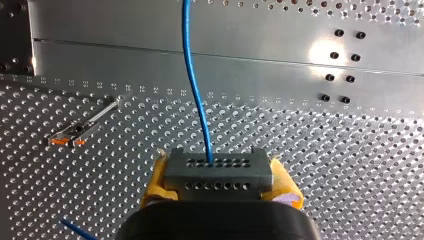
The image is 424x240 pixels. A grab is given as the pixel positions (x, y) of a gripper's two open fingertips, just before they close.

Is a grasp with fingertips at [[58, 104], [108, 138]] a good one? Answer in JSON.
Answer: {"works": false, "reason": "slips"}

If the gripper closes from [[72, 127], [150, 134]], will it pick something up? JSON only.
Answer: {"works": false, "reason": "finger_hits_object"}

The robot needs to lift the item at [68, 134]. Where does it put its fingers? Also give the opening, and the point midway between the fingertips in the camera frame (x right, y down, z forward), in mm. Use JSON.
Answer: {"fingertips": [[38, 131], [115, 133]], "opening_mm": 81, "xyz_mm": [-143, 4, 318]}

